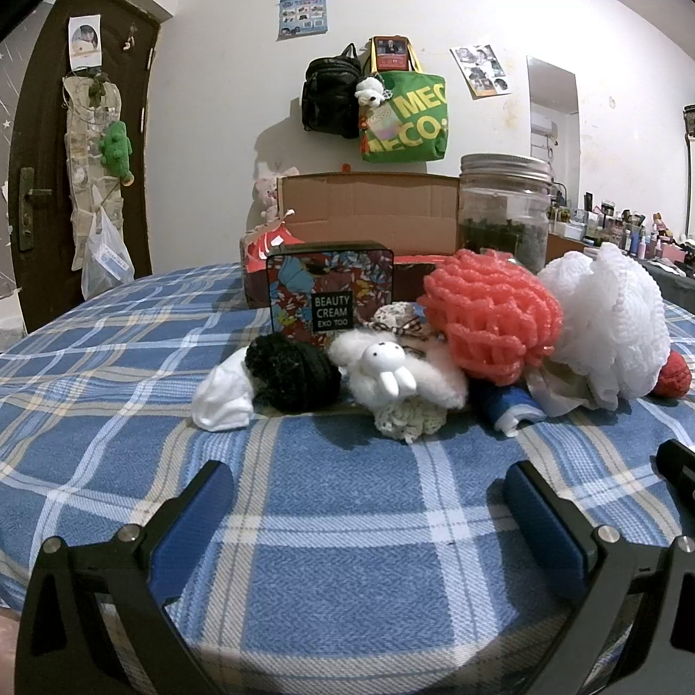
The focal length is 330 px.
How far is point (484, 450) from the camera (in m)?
0.125
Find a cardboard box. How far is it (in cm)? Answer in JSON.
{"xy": [407, 213], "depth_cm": 47.7}
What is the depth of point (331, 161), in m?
1.125
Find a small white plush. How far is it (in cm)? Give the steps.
Location: (383, 360)
Endpoints: (376, 342), (396, 398)
Span in the image = √((396 - 376)² + (398 - 342)²) = 59 px
Actual span ≈ 2.1 cm
Depth = focal length × actual span / span in the image = 330 × 2.1 / 59 = 11.7 cm
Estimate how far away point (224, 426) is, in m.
0.129
